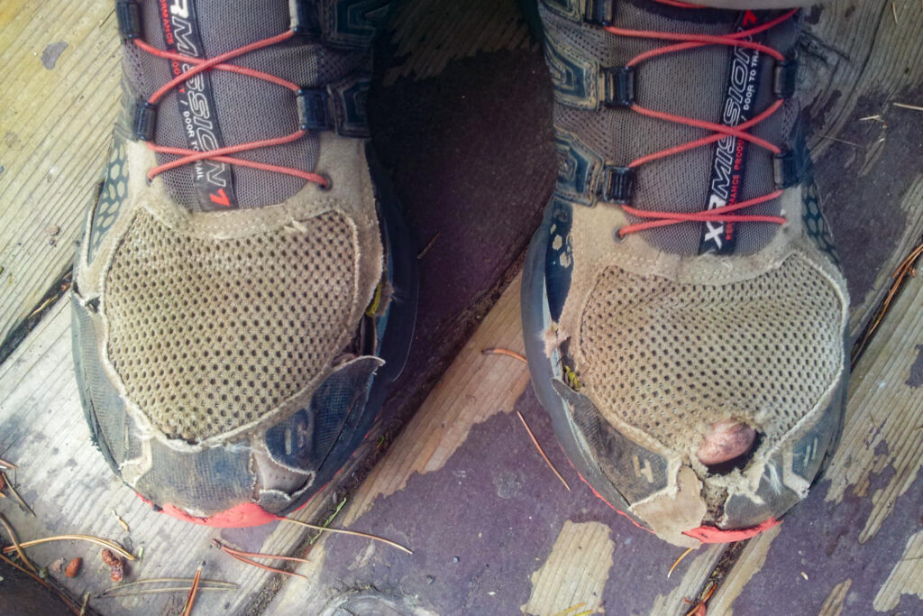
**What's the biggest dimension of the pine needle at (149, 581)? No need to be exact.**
0.05 meters, roughly.

